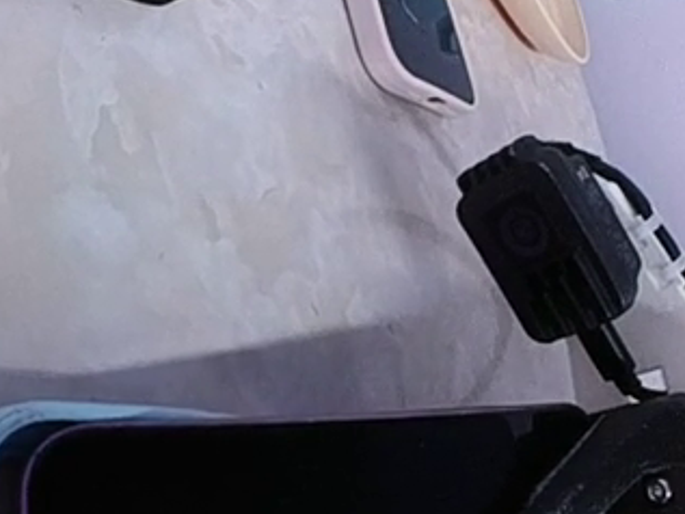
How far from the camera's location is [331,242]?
0.689 feet

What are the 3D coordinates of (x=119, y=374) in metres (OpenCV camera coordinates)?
(-0.041, 0.021, 0.135)

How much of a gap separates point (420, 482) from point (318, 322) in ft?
0.19

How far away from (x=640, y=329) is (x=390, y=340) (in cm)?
7.3

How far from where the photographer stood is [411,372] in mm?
228

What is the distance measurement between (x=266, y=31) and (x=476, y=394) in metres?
0.14

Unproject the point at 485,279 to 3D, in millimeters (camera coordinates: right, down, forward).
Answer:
(56, 8, 298)

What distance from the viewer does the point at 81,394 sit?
127mm

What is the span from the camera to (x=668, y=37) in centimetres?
66.9

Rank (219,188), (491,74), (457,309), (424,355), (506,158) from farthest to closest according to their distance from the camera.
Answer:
1. (491,74)
2. (457,309)
3. (424,355)
4. (506,158)
5. (219,188)

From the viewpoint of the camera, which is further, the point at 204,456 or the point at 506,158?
the point at 506,158

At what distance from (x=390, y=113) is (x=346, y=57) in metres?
0.03

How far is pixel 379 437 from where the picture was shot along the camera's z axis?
0.479 ft

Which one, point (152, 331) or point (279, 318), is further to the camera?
point (279, 318)

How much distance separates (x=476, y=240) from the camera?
213 millimetres

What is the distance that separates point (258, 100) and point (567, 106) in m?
0.39

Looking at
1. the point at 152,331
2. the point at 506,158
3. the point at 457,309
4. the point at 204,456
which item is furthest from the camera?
the point at 457,309

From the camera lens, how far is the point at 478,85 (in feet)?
1.20

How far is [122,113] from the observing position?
0.510ft

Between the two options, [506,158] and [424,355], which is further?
[424,355]

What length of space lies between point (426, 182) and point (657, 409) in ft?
0.42

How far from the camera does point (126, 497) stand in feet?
0.36

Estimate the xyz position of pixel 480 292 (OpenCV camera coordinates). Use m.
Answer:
(0.053, 0.013, 0.292)
